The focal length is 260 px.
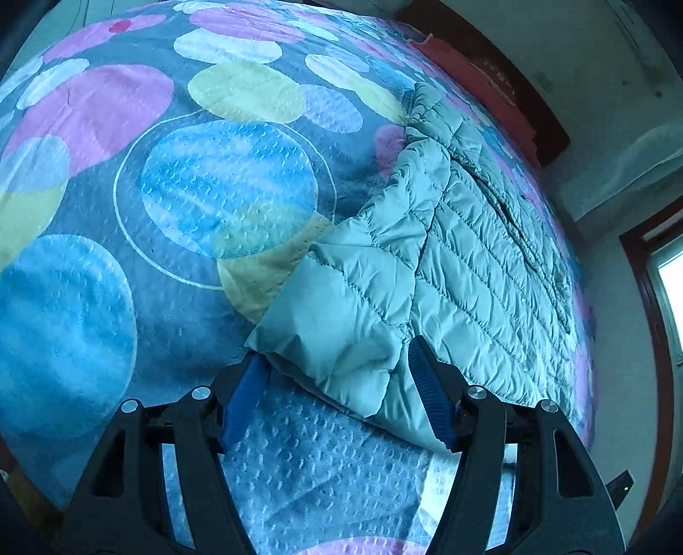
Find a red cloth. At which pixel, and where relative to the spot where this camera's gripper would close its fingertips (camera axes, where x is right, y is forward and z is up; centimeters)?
(483, 94), offset (74.1, 86.1, 99.3)

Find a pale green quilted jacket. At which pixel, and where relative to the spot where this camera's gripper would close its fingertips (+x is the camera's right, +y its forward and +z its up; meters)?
[461,265], offset (0.100, 0.075, 0.044)

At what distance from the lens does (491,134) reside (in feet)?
2.174

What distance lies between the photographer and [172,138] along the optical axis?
0.124 meters

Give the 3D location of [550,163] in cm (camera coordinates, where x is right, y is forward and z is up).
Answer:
(154.7, 136.6, 83.9)

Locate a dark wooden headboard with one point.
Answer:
(491,64)

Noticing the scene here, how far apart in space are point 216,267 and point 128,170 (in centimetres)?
8.3

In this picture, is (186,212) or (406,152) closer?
(186,212)

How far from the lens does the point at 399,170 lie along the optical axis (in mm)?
191

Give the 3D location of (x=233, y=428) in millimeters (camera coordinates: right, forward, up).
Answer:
(-32, 64, -45)

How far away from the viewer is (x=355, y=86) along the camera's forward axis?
26.7 cm

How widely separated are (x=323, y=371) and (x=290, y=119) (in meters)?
0.189

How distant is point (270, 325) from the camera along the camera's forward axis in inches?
4.11

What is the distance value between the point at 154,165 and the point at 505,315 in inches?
11.97

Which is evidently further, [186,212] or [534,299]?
[534,299]

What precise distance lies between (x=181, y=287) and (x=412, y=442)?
13.9cm

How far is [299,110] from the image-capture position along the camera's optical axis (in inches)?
7.65

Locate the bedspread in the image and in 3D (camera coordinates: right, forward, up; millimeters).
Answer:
(171, 299), at (-77, 100, -10)

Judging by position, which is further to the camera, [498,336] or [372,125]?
[372,125]

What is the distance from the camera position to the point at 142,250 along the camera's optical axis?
3.89 inches

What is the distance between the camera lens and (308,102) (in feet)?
0.671
